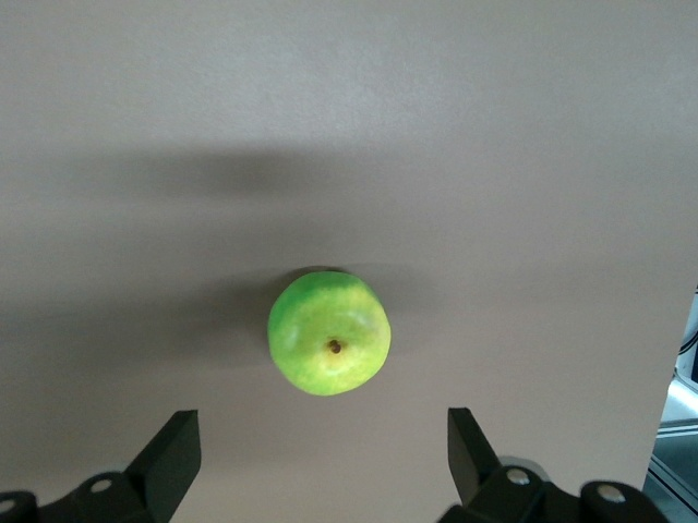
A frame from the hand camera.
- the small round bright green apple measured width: 7.8 cm.
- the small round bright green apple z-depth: 25.9 cm.
